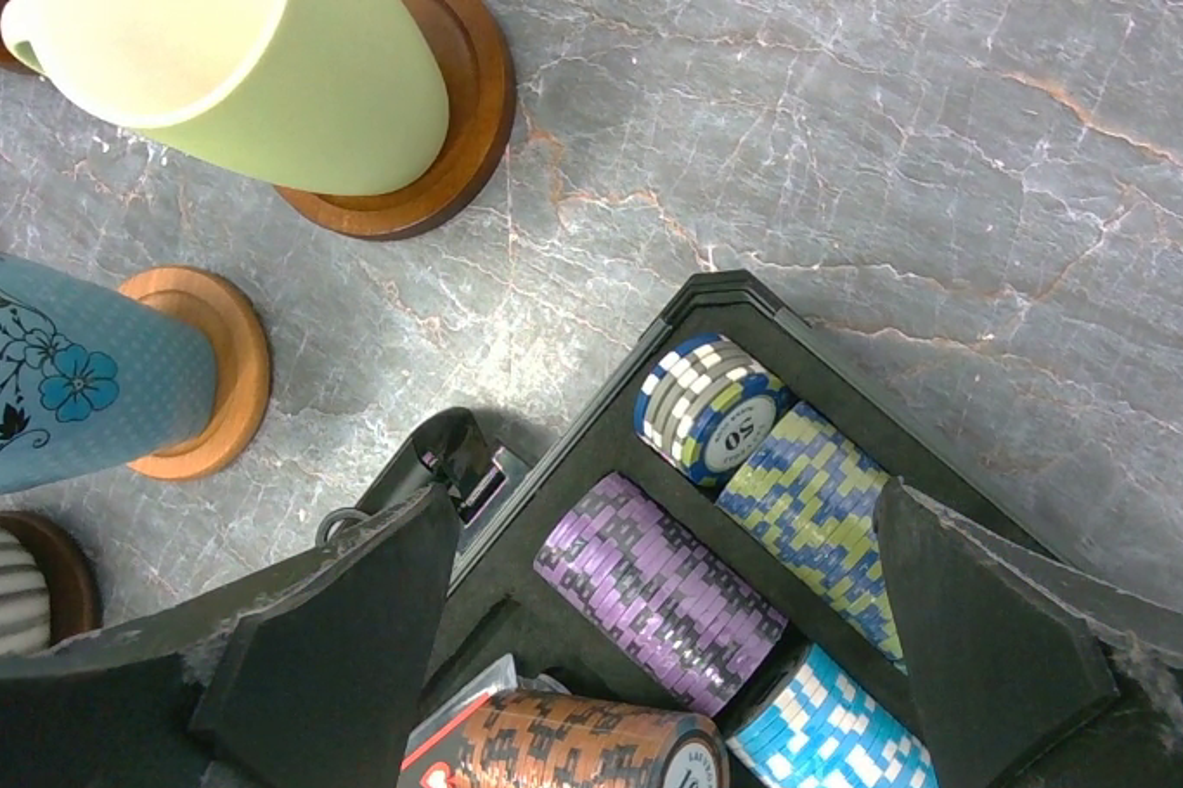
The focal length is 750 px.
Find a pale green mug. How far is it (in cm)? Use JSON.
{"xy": [284, 87], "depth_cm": 19.6}
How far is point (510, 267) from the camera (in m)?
0.29
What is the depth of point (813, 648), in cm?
21.1
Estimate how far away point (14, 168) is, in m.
0.34
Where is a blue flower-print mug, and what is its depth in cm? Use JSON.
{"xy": [77, 373], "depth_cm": 23.4}
